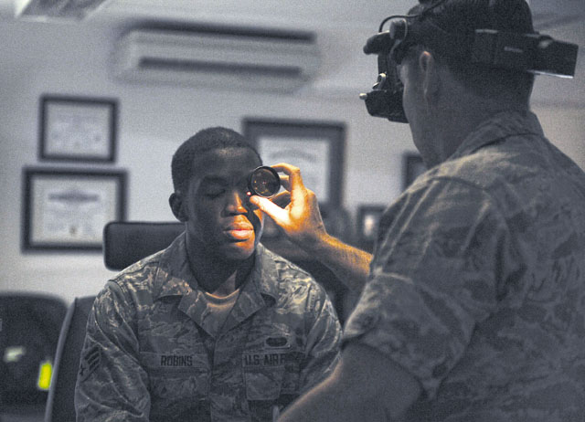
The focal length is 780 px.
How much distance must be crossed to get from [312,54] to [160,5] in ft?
3.79

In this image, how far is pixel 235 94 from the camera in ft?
15.3

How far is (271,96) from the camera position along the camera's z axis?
472 cm

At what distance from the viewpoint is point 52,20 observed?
3547 mm

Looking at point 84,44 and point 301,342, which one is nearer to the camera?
point 301,342

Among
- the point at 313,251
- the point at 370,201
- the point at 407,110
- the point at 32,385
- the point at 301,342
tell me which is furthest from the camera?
the point at 370,201

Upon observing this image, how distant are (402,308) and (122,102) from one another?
389 cm

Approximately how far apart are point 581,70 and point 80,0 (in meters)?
1.93

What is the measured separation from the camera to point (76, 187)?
436 centimetres

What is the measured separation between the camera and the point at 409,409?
0.86 m

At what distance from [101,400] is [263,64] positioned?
9.99ft

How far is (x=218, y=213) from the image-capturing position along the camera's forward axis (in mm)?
1640

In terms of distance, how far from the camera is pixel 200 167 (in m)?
1.69

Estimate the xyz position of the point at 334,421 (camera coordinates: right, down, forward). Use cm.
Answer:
(4, 21, 78)

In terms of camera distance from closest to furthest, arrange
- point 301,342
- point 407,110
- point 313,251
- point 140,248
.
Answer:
1. point 407,110
2. point 313,251
3. point 301,342
4. point 140,248

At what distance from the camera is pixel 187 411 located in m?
1.55

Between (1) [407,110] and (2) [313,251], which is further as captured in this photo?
(2) [313,251]

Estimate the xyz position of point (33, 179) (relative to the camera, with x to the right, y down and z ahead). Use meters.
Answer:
(-1.42, -0.17, 4.29)

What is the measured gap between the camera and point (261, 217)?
5.44 feet

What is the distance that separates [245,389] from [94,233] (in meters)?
3.00

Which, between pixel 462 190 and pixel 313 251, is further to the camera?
pixel 313 251

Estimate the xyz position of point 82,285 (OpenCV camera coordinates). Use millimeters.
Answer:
(-1183, 420, 4418)

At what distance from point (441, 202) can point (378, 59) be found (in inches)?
16.9
